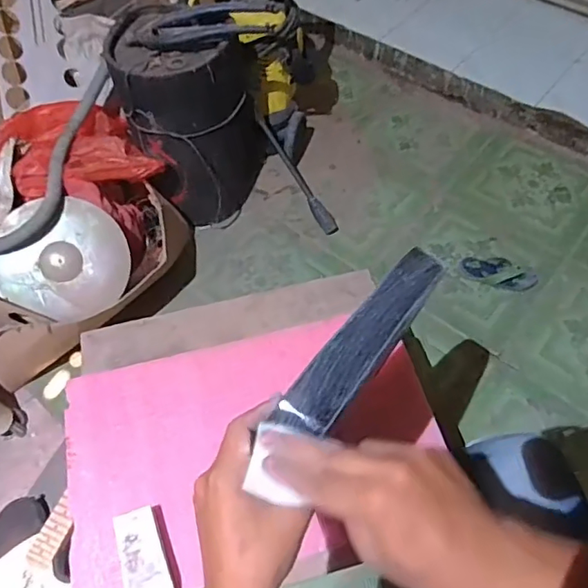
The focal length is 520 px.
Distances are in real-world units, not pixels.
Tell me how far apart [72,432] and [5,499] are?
1.740ft

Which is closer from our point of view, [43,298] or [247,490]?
[247,490]

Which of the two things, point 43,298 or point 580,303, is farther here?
point 580,303

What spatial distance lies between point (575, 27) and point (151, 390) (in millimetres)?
1895

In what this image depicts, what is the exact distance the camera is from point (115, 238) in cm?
121.1

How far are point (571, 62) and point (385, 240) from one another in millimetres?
1019

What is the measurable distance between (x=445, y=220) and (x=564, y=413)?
0.62 m

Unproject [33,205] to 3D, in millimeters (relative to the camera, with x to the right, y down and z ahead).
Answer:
(-584, -198, 1161)

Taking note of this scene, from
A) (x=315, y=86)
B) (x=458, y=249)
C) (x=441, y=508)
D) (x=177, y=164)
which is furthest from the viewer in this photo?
(x=315, y=86)

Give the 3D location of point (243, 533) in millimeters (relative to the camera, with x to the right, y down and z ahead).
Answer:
(-34, 163, 354)

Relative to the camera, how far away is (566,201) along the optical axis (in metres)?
1.52

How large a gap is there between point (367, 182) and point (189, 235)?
0.57 meters

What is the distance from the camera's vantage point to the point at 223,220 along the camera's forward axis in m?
1.53

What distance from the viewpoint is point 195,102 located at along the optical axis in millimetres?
1198

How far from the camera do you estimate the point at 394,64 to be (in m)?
1.85

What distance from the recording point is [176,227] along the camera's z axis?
135.4cm

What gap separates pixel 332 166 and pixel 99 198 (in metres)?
0.78

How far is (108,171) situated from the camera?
1237mm

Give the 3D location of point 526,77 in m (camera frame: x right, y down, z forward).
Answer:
(0.797, -0.741, 1.803)

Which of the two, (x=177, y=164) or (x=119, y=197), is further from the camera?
(x=119, y=197)

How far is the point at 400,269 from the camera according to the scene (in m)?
0.47

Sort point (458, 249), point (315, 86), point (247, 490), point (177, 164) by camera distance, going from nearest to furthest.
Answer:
point (247, 490)
point (177, 164)
point (458, 249)
point (315, 86)

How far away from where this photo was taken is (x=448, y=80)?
5.811 ft
